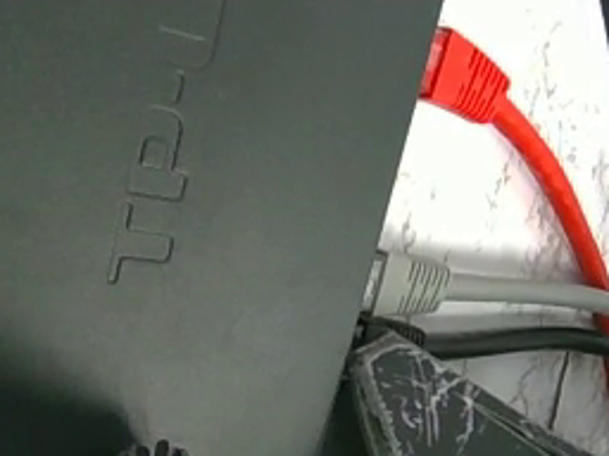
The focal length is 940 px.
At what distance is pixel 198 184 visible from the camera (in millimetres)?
144

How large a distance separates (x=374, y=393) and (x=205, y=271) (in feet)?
0.155

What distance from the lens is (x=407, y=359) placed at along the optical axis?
182 millimetres

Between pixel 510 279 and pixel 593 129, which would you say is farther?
pixel 593 129

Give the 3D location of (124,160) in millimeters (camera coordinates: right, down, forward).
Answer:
(-26, -10, 134)

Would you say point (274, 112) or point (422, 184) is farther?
point (422, 184)

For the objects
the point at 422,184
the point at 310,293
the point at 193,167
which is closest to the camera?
the point at 193,167

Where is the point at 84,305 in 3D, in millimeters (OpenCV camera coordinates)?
(-32, 11, 134)

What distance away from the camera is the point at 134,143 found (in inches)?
5.30

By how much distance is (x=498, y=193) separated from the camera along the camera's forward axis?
232 mm

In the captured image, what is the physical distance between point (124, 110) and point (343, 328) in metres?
0.062

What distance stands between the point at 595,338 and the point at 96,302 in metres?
0.167

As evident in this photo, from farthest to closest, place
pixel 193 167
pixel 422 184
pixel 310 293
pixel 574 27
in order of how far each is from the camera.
pixel 574 27
pixel 422 184
pixel 310 293
pixel 193 167

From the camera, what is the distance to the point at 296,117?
154mm

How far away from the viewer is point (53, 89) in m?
0.125

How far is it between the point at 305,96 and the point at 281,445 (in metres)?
0.062

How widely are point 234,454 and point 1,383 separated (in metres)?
0.049

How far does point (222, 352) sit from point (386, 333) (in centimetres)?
4.5

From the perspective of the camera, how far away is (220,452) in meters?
0.158

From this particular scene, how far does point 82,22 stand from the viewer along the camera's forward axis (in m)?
0.126

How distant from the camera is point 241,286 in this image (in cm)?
15.3

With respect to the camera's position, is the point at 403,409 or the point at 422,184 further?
the point at 422,184

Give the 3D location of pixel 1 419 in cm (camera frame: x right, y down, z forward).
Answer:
(-4.4, 2.7, 12.9)
